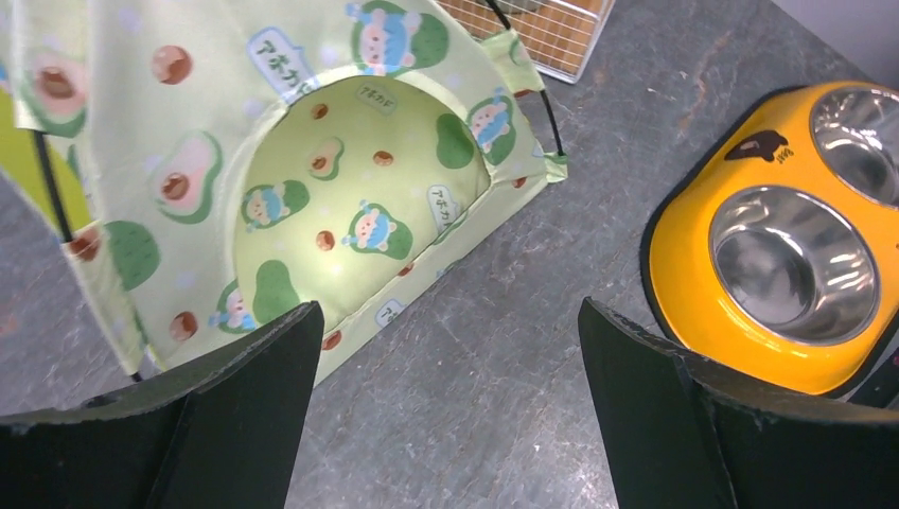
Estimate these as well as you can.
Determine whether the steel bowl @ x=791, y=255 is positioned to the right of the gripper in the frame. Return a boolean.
true
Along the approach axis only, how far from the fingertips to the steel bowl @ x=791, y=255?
181mm
